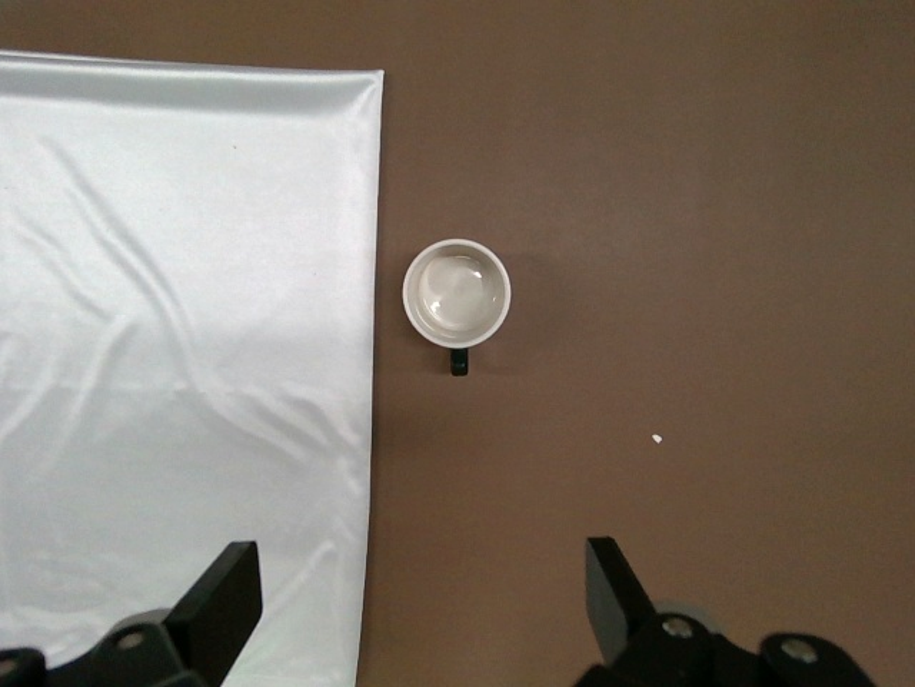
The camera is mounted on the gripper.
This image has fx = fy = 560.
- i need the depth for the cup
- 56.6cm
- Relative to the gripper's current aim, how far over and up or down is the cup?
- right by 0.9cm / up by 7.7cm
